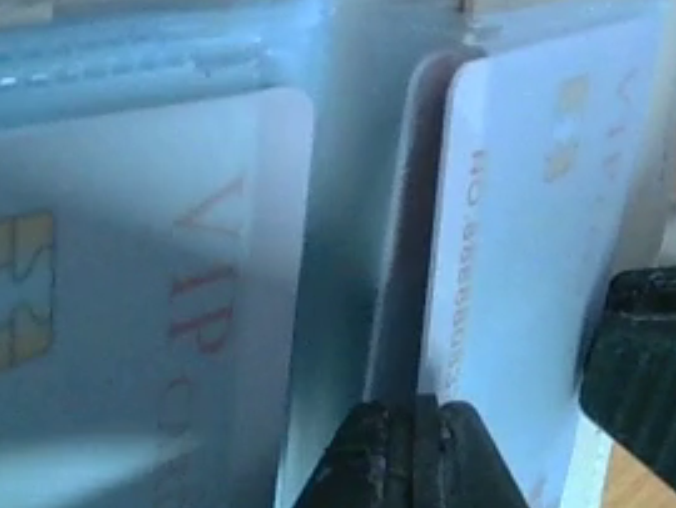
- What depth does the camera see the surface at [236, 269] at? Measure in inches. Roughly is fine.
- around 3 in
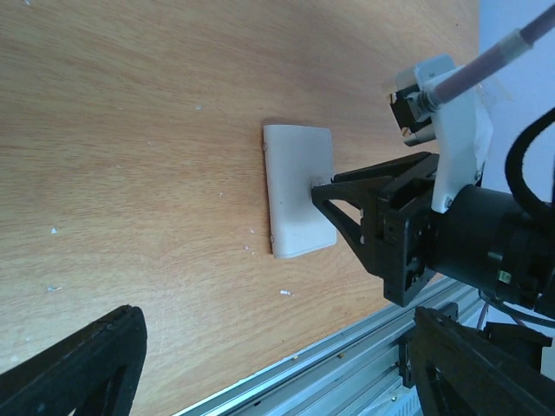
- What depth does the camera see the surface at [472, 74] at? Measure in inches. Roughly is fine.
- around 6 in
